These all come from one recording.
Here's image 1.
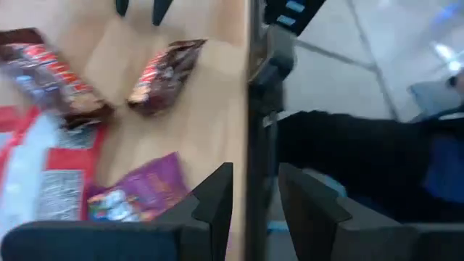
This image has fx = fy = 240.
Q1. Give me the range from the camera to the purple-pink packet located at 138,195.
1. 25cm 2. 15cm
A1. 2

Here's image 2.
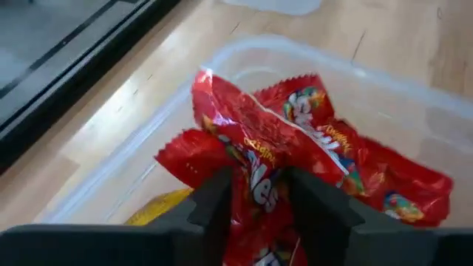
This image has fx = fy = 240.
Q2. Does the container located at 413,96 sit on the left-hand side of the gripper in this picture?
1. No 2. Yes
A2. 1

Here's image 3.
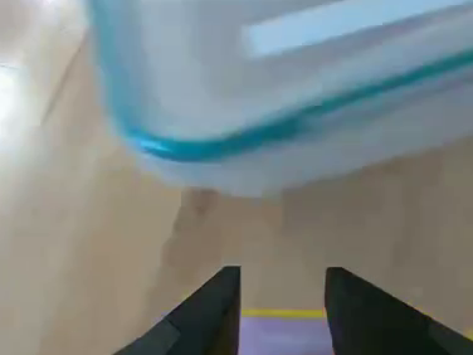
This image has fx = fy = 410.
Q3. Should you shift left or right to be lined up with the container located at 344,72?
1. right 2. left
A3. 1

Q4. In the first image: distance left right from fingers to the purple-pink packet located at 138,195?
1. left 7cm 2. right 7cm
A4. 1

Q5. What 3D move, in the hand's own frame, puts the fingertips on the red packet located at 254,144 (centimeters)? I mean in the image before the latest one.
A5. left 0cm / up 2cm / back 1cm

